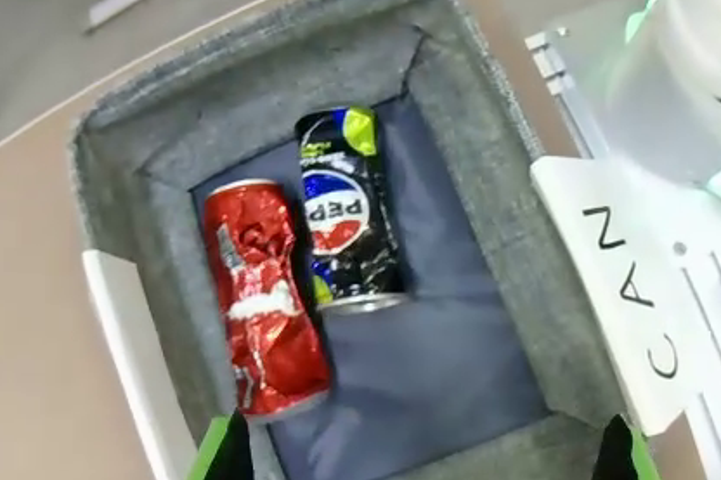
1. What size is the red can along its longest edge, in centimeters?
Maybe 13.0 cm.
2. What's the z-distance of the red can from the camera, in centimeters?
About 32.9 cm.
